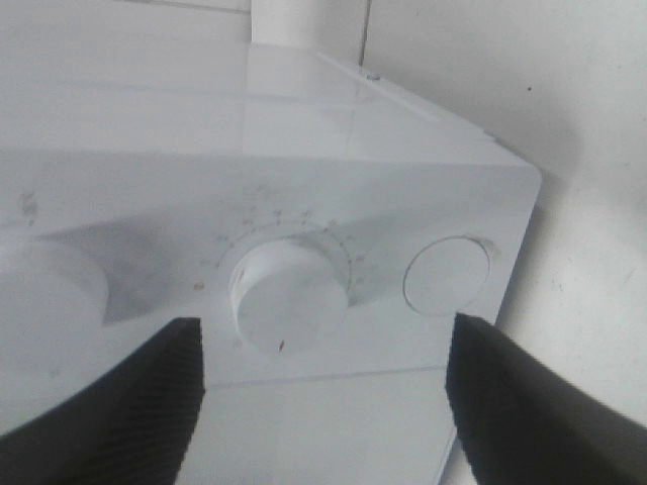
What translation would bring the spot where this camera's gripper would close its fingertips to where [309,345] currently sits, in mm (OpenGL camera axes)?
(-5, -10, -48)

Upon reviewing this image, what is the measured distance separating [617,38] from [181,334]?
0.556 ft

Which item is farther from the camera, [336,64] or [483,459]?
[336,64]

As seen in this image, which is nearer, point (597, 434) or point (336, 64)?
point (597, 434)

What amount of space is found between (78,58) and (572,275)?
0.842ft

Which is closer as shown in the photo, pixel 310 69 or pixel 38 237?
pixel 38 237

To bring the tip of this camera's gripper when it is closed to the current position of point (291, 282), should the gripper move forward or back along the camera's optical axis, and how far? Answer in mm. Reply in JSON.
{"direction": "forward", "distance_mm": 35}

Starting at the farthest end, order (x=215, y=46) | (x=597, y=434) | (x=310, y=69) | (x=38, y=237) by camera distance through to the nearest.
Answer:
(x=215, y=46), (x=310, y=69), (x=38, y=237), (x=597, y=434)

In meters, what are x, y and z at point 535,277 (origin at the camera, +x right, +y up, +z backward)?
(0.089, -0.023, -0.213)

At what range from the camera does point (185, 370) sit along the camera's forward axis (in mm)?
106

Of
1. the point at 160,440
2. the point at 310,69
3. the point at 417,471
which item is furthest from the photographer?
the point at 310,69

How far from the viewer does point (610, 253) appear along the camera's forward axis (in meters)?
0.18

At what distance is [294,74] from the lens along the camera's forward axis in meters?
0.30

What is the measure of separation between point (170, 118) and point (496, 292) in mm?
141

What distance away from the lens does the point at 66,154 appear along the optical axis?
0.453 ft

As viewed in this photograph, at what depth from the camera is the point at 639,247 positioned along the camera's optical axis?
166 mm

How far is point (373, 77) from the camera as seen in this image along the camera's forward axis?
33.5 centimetres

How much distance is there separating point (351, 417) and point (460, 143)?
4.80 inches

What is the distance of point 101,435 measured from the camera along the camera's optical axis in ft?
0.23

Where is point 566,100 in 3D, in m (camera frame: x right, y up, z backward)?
(0.093, 0.047, -0.196)

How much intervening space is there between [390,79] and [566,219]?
191mm

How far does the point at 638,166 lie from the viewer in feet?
0.54

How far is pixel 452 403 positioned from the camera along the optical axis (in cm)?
11.7

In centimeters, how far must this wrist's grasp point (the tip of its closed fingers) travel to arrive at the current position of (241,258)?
5.6

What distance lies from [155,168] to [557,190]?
15.1cm

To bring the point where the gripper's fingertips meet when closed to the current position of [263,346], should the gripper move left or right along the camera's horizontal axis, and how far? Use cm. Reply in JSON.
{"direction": "left", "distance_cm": 2.0}

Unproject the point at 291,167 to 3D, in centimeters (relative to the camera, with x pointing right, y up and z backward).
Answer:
(-1.0, 1.7, -15.6)
